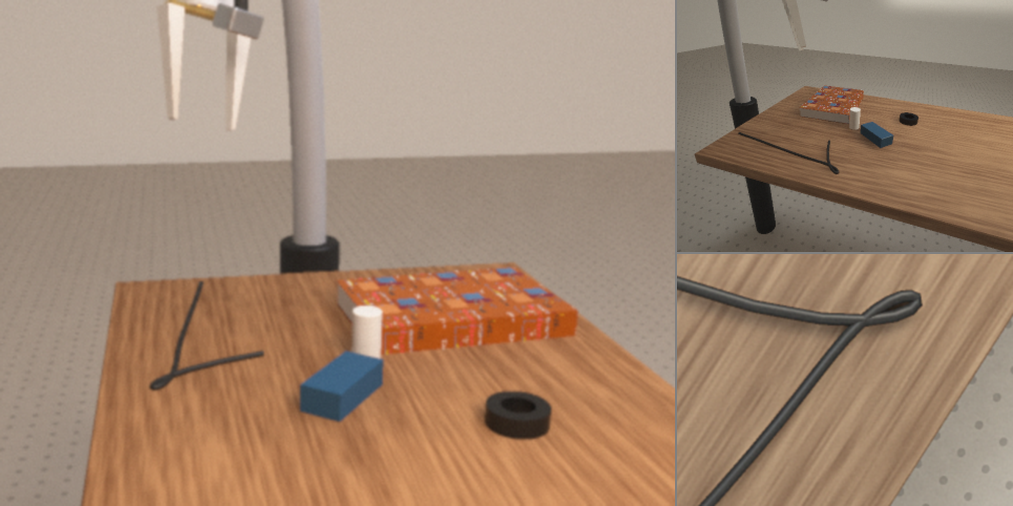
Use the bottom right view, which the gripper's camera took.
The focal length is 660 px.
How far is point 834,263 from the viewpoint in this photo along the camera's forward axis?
341 mm

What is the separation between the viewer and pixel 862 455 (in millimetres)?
353

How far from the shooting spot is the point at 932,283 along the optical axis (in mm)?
354

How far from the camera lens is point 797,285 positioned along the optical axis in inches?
13.28
